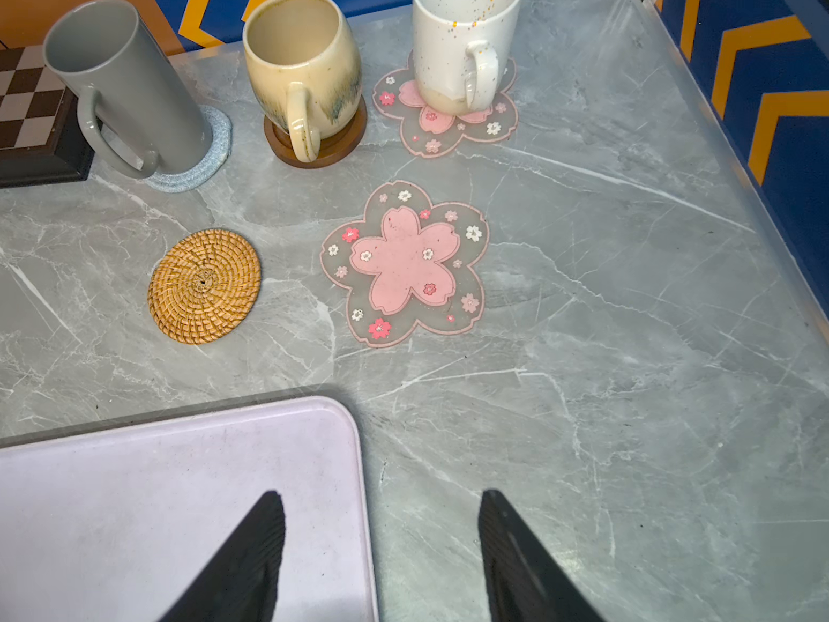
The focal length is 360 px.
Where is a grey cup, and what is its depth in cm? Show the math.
Position in the image: (126, 90)
Endpoints: (79, 122), (169, 64)
Span in the image = √((169 - 79)² + (122 - 64)²) = 107 px
Real span ≈ 8.9 cm
Distance = focal length · real span / span in the image = 360 · 8.9 / 107 = 29.9 cm
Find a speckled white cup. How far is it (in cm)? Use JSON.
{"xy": [476, 56], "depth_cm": 27.8}
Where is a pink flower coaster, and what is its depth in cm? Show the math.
Position in the image: (401, 255)
Endpoints: (326, 275), (487, 246)
Span in the image = √((487 - 326)² + (275 - 246)²) = 164 px
Real span ≈ 14.7 cm
Distance = focal length · real span / span in the image = 360 · 14.7 / 164 = 32.3 cm
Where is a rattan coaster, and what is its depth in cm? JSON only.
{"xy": [205, 284], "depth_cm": 33.7}
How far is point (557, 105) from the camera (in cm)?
36.7
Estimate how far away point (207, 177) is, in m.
0.378
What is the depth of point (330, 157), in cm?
36.4
